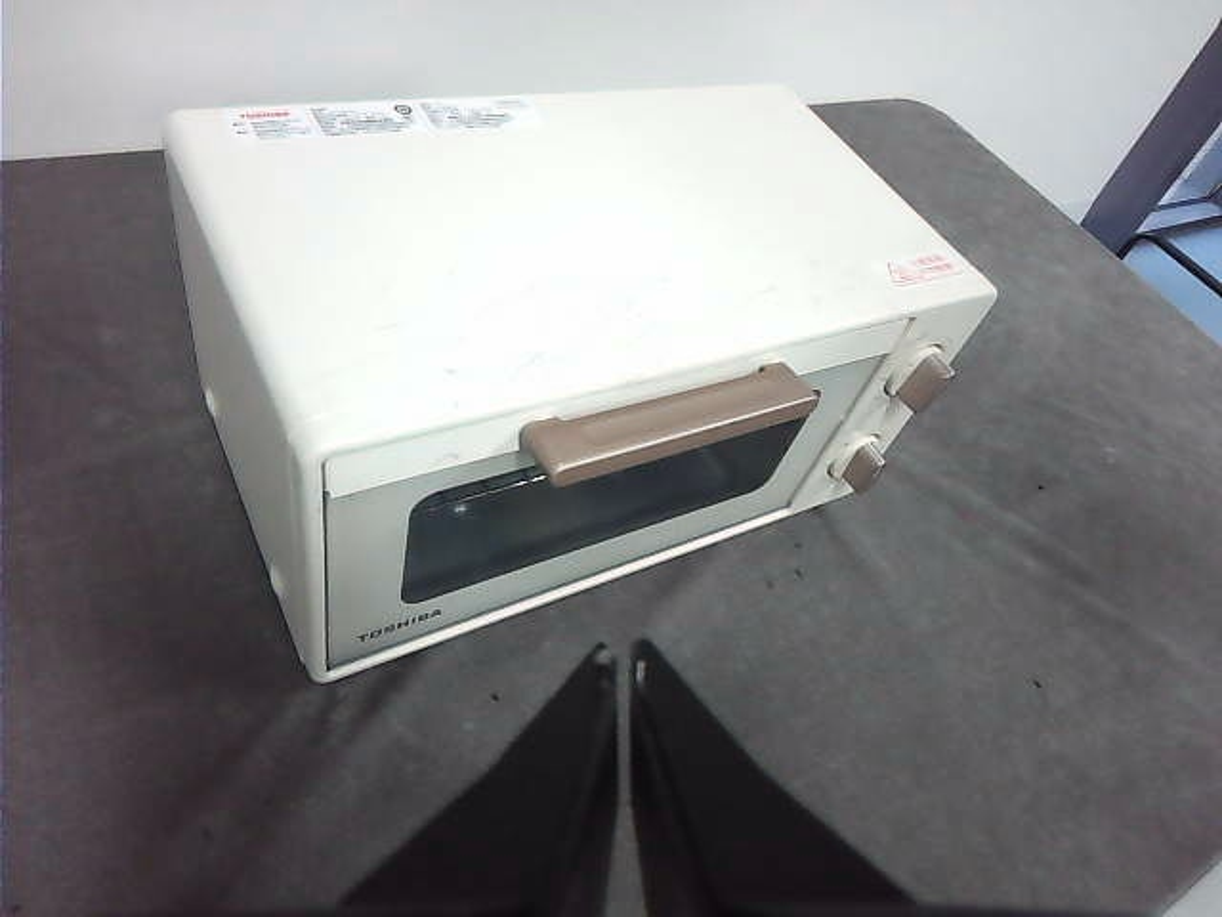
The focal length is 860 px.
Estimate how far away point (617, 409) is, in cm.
34.9
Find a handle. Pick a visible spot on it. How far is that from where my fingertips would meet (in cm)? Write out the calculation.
Where the fingertips would meet: at (632, 667), depth ~ 12.3 cm
Handle: at (587, 447), depth ~ 32.6 cm
Forward = object depth - fingertip depth = 32.6 - 12.3 = 20.3 cm
Right of the fingertips ~ -1.6 cm
Down from the fingertips ~ -3.4 cm
Total distance = sqrt(forward**2 + right**2 + down**2) = sqrt(20.3**2 + (-1.6)**2 + (-3.4)**2) = 20.6 cm
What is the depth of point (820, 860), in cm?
7.1
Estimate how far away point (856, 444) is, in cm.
52.3
